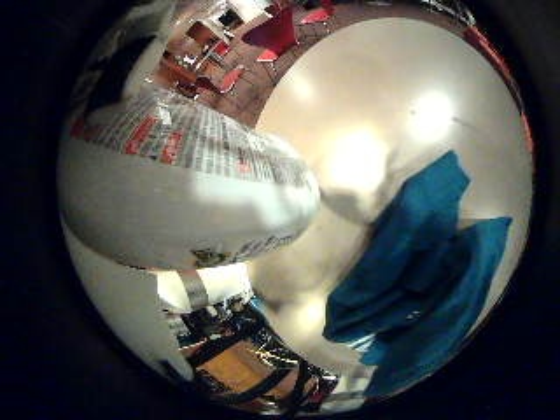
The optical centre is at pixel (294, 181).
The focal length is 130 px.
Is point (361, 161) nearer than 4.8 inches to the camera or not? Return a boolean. false
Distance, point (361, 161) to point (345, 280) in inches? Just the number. 5.5
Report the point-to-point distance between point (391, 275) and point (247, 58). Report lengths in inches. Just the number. 123.6
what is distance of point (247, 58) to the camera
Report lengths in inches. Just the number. 75.6
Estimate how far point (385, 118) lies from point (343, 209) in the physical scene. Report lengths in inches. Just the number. 5.4
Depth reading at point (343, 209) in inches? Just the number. 6.0
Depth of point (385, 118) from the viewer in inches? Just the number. 6.0
